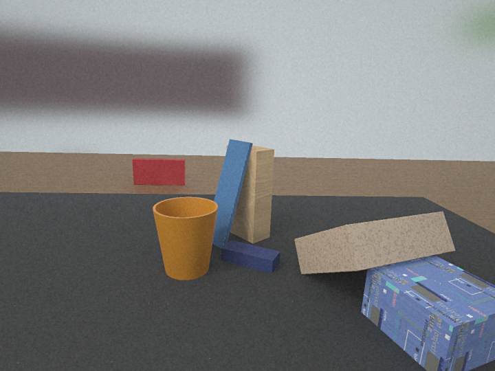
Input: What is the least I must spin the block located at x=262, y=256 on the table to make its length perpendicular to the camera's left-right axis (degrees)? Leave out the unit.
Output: 65
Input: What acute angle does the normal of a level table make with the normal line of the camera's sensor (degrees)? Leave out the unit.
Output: 75
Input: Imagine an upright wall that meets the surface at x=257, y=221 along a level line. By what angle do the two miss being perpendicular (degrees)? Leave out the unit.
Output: 90
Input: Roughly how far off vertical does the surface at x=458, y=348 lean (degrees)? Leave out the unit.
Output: 0
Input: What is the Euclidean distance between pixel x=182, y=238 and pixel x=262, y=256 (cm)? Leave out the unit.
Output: 11.8
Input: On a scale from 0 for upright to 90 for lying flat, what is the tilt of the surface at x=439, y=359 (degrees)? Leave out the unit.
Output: 0
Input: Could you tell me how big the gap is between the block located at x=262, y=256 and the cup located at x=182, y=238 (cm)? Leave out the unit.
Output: 2.0
